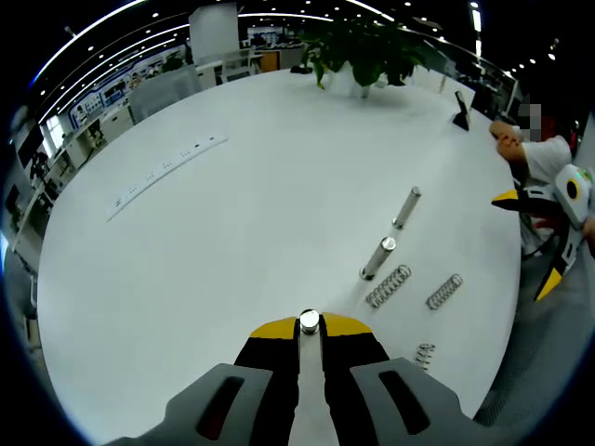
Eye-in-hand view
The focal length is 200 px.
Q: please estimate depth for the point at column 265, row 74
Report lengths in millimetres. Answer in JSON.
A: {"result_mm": 776}
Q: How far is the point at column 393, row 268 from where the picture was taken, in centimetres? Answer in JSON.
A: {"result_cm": 19.0}
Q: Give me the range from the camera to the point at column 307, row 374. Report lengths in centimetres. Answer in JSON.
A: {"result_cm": 13.1}
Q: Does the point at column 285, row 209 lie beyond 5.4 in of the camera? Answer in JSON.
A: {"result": true}
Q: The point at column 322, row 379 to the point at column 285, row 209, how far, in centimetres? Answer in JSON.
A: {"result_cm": 18.6}
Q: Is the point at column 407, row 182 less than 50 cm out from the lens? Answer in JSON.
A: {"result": true}
